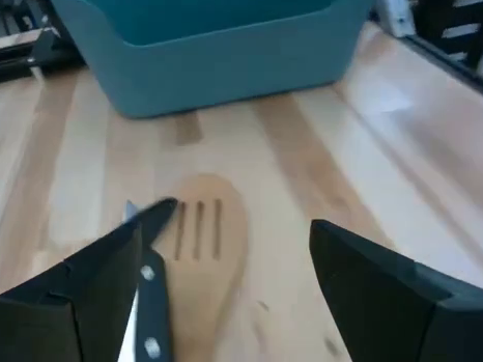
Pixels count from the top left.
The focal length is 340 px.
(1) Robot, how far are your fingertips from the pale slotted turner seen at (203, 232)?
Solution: 0.115 m
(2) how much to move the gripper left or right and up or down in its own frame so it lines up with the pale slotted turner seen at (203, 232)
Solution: 0.008 m left, 0.054 m down
